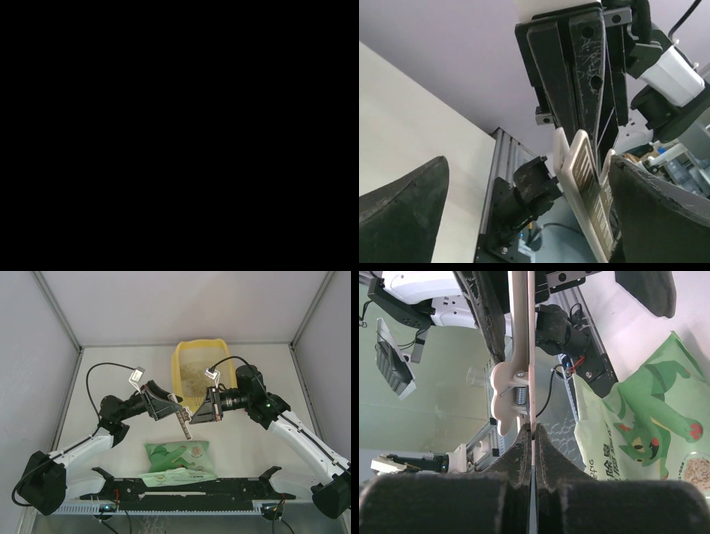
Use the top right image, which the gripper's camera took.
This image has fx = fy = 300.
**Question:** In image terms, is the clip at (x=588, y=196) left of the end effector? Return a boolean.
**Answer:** False

